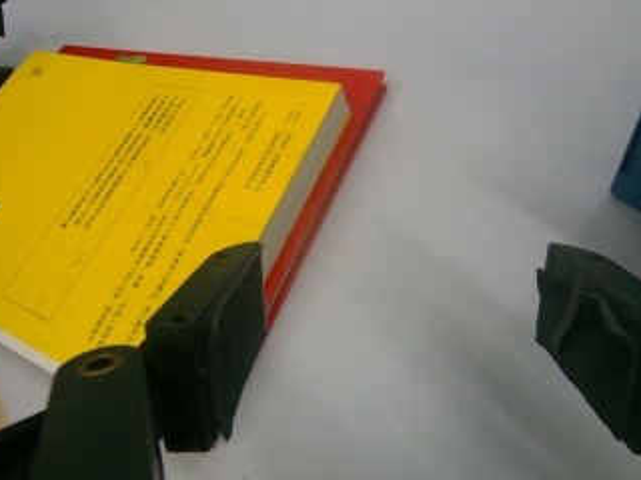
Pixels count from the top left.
Of the spot at pixel x=183, y=381 and the spot at pixel x=431, y=87, is the latter farther from the camera? Yes or no?
yes

Find the depth of the spot at pixel x=65, y=309.
around 17.8 cm

For this image, is the camera closer to the spot at pixel x=285, y=269 or not, when compared with the spot at pixel x=335, y=455? Yes or no?
no

